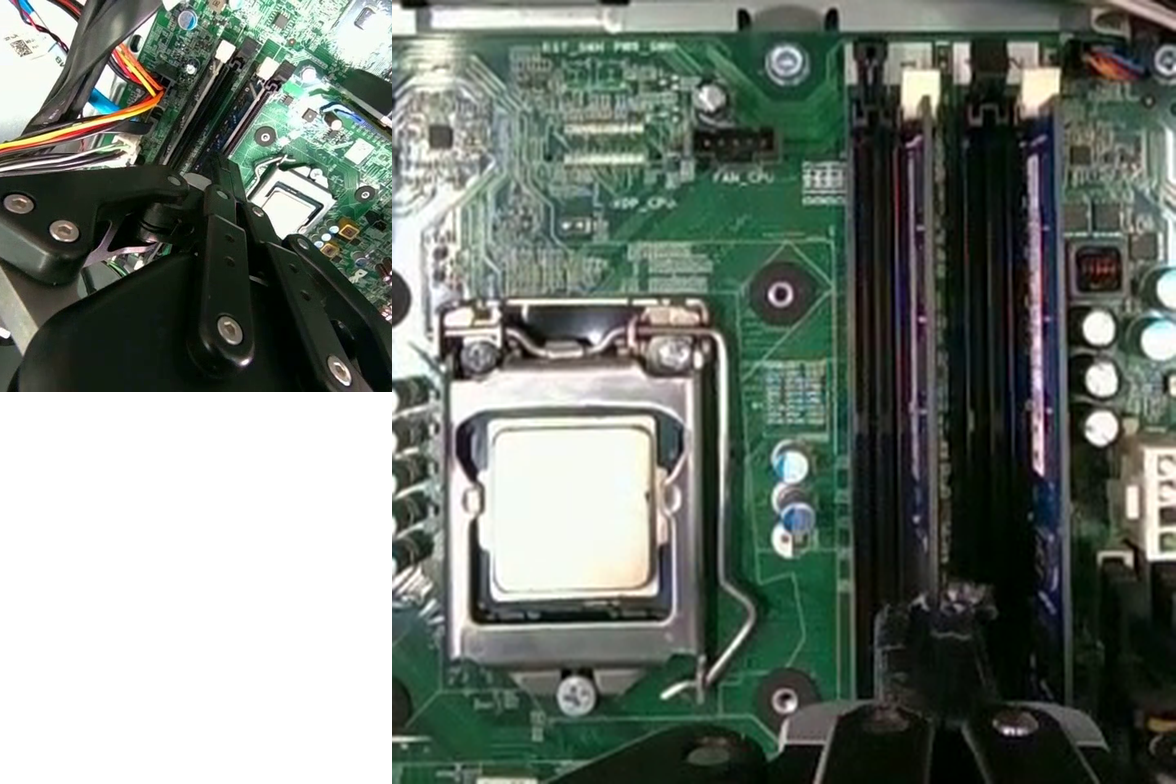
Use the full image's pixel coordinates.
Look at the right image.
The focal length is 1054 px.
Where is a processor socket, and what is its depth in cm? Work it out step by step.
Pixel: (570, 502)
Endpoints: (582, 300), (582, 668)
Size in pixels = 668 − 300 = 368 px
True size ≈ 6.7 cm
Depth = focal length × true size / size in pixels = 1054 × 6.7 / 368 = 19.2 cm
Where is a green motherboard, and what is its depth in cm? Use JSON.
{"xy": [634, 155], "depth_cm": 19.8}
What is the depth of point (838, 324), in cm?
19.8
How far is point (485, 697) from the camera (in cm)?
19.2
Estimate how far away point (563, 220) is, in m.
0.197
